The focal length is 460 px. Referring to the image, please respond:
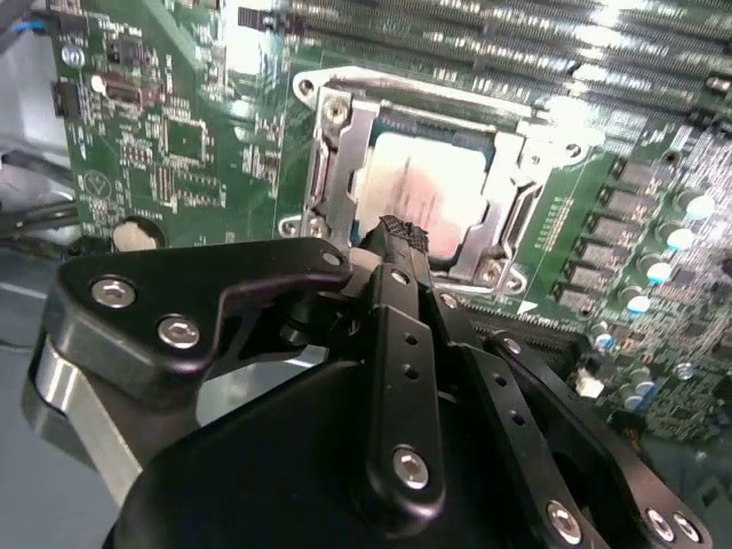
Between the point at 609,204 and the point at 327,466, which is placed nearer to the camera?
the point at 327,466

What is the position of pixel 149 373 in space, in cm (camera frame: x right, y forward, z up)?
(-3.1, 6.4, -1.4)

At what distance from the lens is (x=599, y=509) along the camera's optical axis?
3.36 inches

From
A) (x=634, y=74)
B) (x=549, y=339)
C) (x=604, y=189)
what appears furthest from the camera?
(x=549, y=339)

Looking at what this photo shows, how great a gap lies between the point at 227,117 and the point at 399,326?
116mm

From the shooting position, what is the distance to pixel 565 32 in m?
0.14

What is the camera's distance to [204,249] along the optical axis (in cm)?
9.0

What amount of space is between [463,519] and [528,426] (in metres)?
0.02

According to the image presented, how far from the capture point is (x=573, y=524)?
0.215ft

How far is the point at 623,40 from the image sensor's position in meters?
0.14

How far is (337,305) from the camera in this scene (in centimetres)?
10.9

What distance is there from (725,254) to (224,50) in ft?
0.64

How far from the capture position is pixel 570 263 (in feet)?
0.57

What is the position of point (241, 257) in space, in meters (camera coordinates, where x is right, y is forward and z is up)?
(-0.025, 0.094, 0.003)

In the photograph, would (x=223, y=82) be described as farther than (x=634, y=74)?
Yes

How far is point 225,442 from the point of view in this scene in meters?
0.06

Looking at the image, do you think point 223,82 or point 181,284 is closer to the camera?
point 181,284

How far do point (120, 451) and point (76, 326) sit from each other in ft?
0.06

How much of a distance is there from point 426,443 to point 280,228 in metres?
0.13

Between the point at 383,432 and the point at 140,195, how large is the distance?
16.7 cm

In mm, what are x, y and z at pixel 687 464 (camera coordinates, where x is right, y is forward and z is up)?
(148, 204, -88)

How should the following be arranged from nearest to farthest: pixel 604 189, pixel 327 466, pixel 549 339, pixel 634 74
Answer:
pixel 327 466
pixel 634 74
pixel 604 189
pixel 549 339

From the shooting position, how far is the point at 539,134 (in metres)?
0.15
